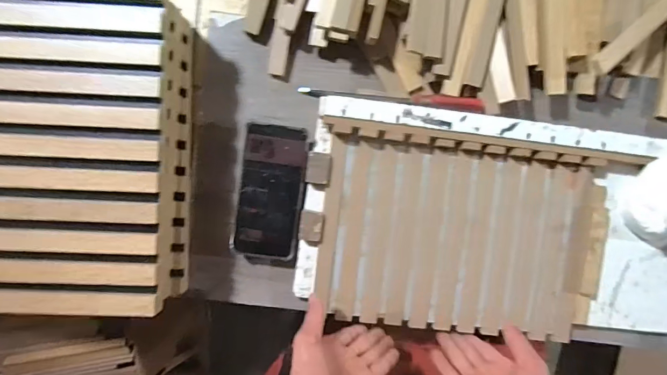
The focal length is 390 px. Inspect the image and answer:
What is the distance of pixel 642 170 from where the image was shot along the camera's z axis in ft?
1.615

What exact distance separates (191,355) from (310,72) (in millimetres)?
957

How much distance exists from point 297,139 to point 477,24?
0.841ft

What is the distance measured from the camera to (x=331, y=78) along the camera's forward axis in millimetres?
507

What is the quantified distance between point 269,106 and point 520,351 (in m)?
0.405

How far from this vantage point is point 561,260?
1.664 ft

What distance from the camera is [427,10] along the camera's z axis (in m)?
0.460

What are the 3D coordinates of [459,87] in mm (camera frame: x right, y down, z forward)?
(153, -122, 477)

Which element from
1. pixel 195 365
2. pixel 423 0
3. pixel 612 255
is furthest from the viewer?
pixel 195 365

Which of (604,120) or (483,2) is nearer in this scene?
(483,2)

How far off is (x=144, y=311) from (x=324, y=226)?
8.56 inches

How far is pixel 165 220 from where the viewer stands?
0.467 meters

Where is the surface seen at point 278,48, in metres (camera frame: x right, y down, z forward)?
(-0.069, -0.175, 0.491)

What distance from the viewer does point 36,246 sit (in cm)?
39.8

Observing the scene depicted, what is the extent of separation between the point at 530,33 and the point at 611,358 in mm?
1255

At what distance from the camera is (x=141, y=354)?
87.7 centimetres

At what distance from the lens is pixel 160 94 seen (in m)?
0.400

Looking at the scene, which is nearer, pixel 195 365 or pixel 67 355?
pixel 67 355

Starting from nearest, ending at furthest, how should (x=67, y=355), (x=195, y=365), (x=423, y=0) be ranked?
(x=423, y=0) → (x=67, y=355) → (x=195, y=365)

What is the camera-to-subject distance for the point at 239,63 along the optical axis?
0.501 m

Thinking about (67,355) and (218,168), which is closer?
(218,168)

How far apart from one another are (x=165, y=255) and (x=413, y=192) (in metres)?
0.311

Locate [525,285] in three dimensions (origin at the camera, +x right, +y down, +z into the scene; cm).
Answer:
(25.0, 12.7, 51.1)
